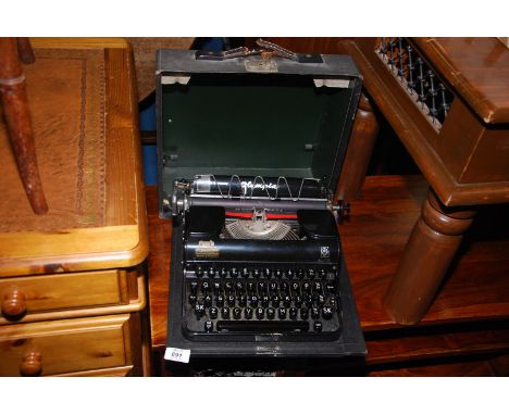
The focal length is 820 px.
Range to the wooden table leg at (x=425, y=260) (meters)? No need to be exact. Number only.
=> 1.3
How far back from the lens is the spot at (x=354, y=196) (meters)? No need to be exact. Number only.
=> 1.6
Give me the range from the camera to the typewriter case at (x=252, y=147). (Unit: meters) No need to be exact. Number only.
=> 1.6
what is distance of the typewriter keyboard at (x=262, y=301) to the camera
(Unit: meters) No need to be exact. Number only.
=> 1.3
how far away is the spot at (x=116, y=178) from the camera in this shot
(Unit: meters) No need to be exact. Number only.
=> 1.3
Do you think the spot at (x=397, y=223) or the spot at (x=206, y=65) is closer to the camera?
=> spot at (x=206, y=65)
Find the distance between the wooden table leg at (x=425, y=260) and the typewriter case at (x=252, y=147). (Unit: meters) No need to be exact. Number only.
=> 0.5
